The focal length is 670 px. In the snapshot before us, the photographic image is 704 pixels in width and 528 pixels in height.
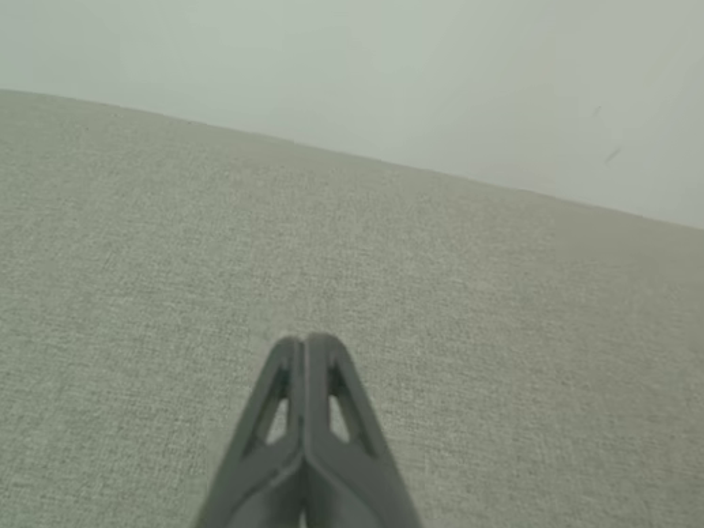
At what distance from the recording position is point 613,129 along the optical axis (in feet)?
2.174

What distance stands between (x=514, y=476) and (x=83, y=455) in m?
0.151

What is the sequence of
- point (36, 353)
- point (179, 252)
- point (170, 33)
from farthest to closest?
point (170, 33)
point (179, 252)
point (36, 353)

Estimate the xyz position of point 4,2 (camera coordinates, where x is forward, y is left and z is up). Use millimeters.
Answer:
(604, 318, 242)

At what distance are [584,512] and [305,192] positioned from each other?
9.45 inches

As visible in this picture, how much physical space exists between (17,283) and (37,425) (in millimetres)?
81

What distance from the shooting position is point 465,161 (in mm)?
676

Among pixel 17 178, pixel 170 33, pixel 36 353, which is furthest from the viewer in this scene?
pixel 170 33

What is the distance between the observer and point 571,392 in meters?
0.280

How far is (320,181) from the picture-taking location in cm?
42.1

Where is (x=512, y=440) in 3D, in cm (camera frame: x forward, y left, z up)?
(25.0, -6.1, -6.7)

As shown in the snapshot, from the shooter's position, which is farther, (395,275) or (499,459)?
(395,275)

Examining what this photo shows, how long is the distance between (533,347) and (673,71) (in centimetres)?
45.0

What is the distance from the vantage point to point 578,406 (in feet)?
0.899

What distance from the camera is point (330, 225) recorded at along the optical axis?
363 mm

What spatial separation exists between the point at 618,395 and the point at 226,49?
0.483m

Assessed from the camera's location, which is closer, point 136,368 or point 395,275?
point 136,368

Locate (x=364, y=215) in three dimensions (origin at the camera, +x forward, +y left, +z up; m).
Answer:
(0.383, -0.007, 0.027)

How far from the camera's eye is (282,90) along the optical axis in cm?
64.5

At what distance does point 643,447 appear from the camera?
264 mm

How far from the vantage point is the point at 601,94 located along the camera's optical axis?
649 millimetres

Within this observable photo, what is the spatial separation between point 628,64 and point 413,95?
0.193 meters

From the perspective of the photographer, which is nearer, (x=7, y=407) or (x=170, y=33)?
(x=7, y=407)
